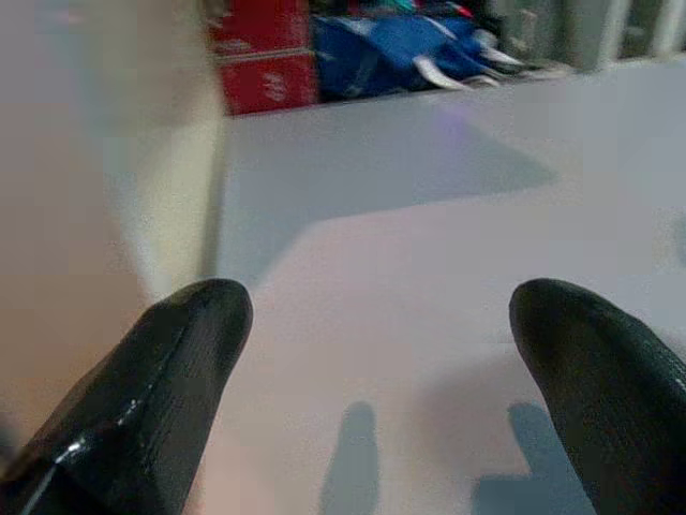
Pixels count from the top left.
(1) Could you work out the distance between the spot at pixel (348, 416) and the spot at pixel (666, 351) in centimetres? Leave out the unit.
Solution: 12.5
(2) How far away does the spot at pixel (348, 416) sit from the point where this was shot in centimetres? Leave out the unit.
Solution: 17.2
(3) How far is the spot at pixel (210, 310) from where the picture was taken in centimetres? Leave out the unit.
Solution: 8.1
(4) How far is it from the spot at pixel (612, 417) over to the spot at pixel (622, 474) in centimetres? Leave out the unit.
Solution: 0.8
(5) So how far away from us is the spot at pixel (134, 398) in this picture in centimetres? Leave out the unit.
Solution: 5.9
